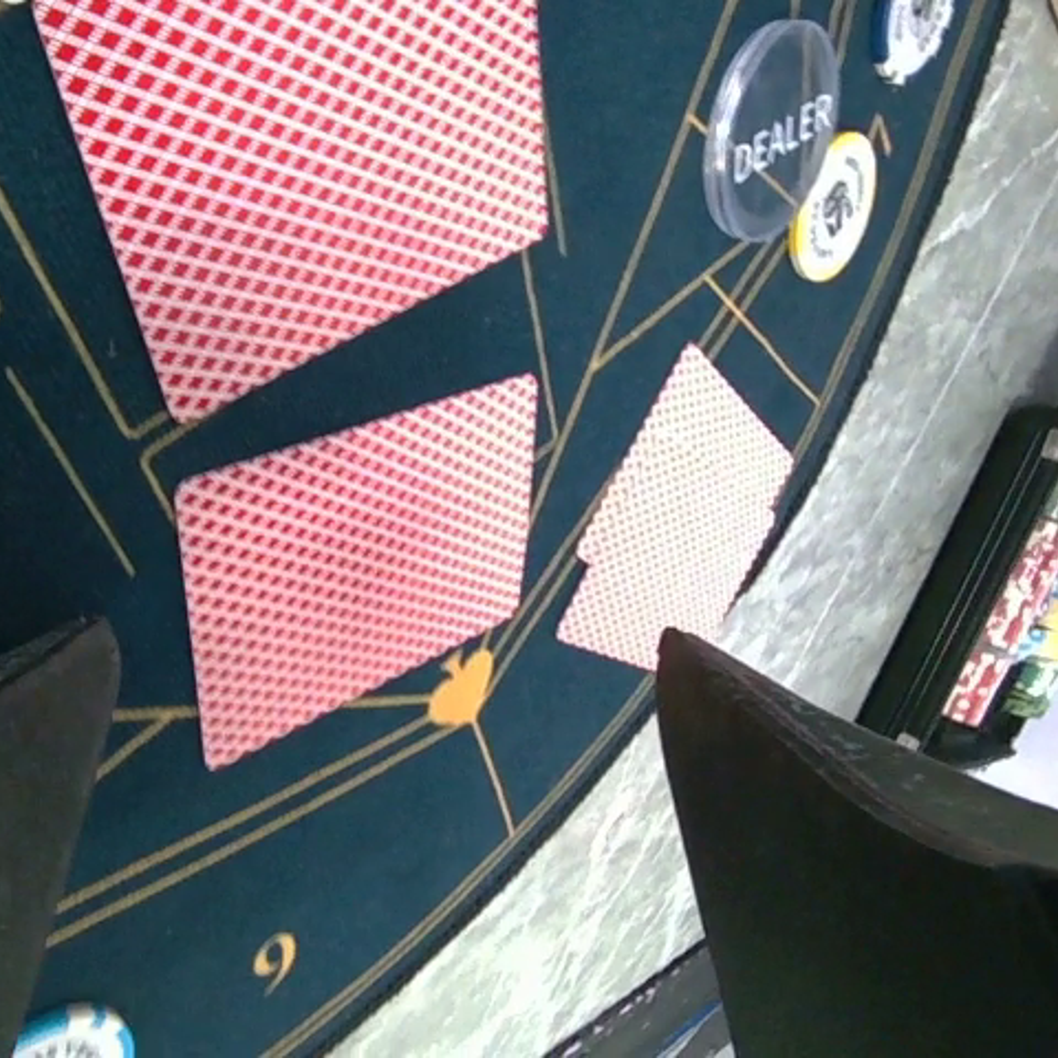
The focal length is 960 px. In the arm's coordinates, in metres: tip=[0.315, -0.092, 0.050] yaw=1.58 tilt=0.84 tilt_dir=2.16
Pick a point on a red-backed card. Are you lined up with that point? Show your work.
Red-backed card: at (309, 133)
Going straight down, the gripper lands at: (249, 563)
Offset right in the image ≈ 0.015 m
Offset up in the image ≈ 0.072 m
Image right, in the arm's axes = (cos(yaw), sin(yaw)) = (cos(1.58), sin(1.58)) = (-0.009, 1.000)
Image up, in the arm's axes = (-sin(yaw), cos(yaw)) = (-1.000, -0.009)
Move = offset right * image right + offset up * image up = 0.015 * (-0.009, 1.000) + 0.072 * (-1.000, -0.009) = (-0.072, 0.014) m
Goal = tip + move = (0.315, -0.092) + (-0.072, 0.014) = (0.243, -0.078) m
Distance to move = sqrt((-0.072)^2 + 0.014^2) = 0.073 m
Lined up (within 0.02 m)? 0.073 >= 0.02, so no
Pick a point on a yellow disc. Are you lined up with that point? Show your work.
Yellow disc: at (834, 210)
Going straight down, the gripper lands at: (249, 563)
Offset right in the image ≈ 0.192 m
Offset up in the image ≈ 0.046 m
Image right, in the arm's axes = (cos(yaw), sin(yaw)) = (cos(1.58), sin(1.58)) = (-0.009, 1.000)
Image up, in the arm's axes = (-sin(yaw), cos(yaw)) = (-1.000, -0.009)
Move = offset right * image right + offset up * image up = 0.192 * (-0.009, 1.000) + 0.046 * (-1.000, -0.009) = (-0.048, 0.192) m
Goal = tip + move = (0.315, -0.092) + (-0.048, 0.192) = (0.267, 0.100) m
Distance to move = sqrt((-0.048)^2 + 0.192^2) = 0.198 m
Lined up (within 0.02 m)? 0.198 >= 0.02, so no
